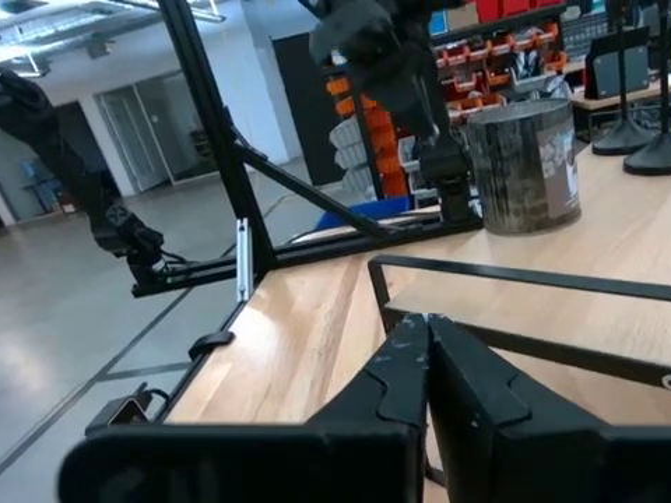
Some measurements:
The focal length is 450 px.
pixel (x=456, y=49) or pixel (x=73, y=78) nearer to camera
a: pixel (x=73, y=78)
b: pixel (x=456, y=49)
Answer: b
Need depth of pixel (x=4, y=405) from the camera.
a: 567 cm
b: 261 cm
c: 120 cm
d: 55 cm
Answer: b
I want to know how far pixel (x=18, y=23) is from pixel (x=456, y=49).
a: 256 cm
b: 496 cm
Answer: b
